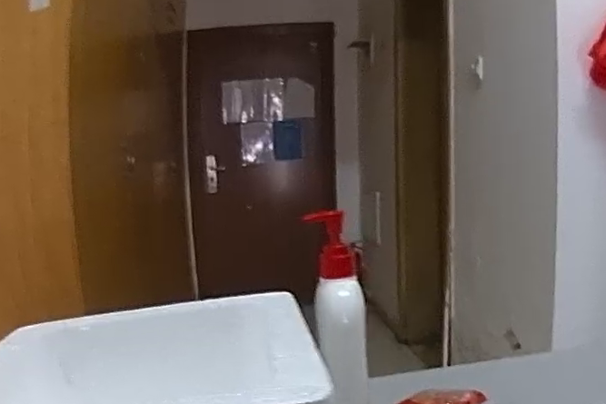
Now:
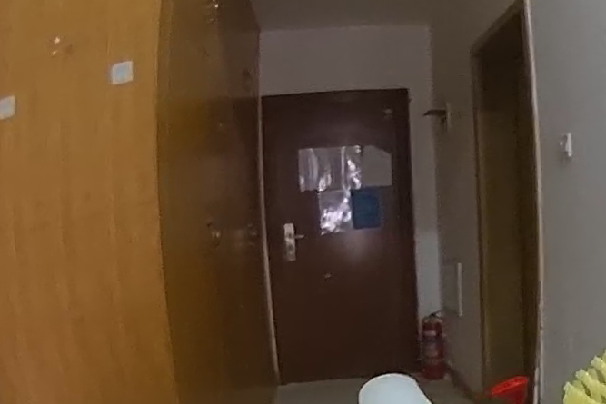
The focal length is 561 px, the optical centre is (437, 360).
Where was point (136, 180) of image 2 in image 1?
[49, 100]
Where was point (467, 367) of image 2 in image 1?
[385, 294]
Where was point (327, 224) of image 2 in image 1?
[248, 156]
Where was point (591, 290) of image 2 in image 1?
[497, 207]
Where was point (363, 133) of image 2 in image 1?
[287, 66]
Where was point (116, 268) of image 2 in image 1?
[28, 187]
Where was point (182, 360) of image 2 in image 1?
[90, 277]
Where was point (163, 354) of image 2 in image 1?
[70, 269]
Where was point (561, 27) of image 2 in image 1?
out of view
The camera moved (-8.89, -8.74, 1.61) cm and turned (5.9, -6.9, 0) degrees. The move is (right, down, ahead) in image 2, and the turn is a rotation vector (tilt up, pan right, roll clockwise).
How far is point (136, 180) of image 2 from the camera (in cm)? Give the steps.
In image 1: (49, 100)
Lens distortion: too large to triangulate
Depth by eye ≈ 118.7 cm
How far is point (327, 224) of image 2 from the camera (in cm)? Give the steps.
In image 1: (248, 156)
Lens distortion: too large to triangulate
Depth by eye ≈ 373.9 cm
